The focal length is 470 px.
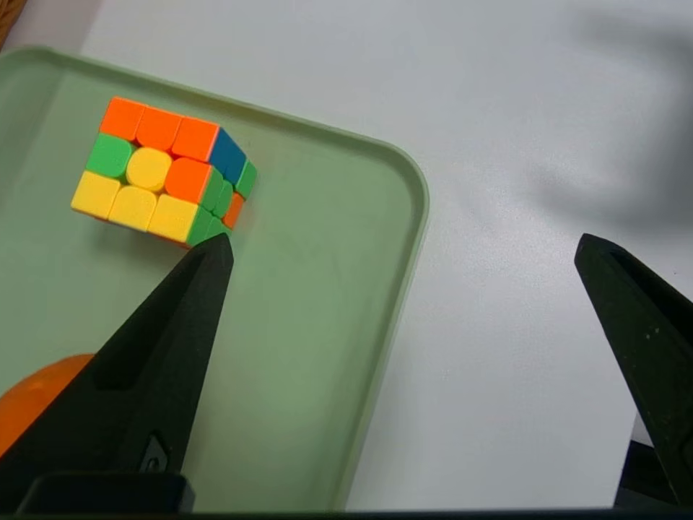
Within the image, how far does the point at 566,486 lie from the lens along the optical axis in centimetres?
23.1

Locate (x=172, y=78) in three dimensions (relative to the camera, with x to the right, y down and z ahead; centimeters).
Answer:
(-10.3, -10.8, 28.2)

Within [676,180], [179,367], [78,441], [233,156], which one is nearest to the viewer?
[78,441]

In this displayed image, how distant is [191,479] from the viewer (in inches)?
9.58

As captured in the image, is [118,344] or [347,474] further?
[347,474]

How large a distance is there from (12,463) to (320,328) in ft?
0.62

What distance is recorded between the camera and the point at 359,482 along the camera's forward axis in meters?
0.24

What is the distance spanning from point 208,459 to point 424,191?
180 millimetres

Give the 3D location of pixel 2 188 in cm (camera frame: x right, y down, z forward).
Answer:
(-19.8, -4.1, 27.5)

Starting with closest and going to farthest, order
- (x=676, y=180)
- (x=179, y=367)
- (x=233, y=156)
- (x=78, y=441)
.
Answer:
1. (x=78, y=441)
2. (x=179, y=367)
3. (x=233, y=156)
4. (x=676, y=180)

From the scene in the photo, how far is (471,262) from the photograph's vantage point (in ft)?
0.83

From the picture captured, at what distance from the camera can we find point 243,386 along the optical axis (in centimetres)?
24.9

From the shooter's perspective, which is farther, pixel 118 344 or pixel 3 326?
pixel 3 326

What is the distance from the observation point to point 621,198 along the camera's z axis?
9.90 inches

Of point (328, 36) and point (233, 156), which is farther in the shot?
point (328, 36)

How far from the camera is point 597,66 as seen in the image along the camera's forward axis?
0.26 metres

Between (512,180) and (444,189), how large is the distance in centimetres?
3.9

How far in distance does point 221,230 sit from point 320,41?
5.14 inches

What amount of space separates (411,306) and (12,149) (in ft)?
0.81

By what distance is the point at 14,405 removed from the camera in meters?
0.19

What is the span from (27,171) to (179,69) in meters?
0.10

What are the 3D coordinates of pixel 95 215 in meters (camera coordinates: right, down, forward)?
(-0.111, -0.020, 0.211)

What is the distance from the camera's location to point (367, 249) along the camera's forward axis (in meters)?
0.26
